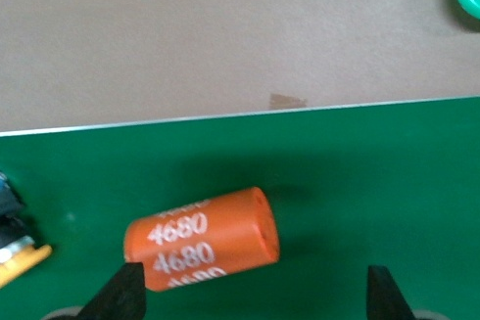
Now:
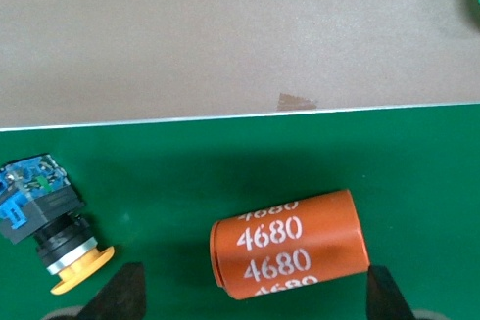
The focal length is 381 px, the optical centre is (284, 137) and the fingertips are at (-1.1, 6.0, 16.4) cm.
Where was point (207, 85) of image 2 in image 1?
[200, 87]
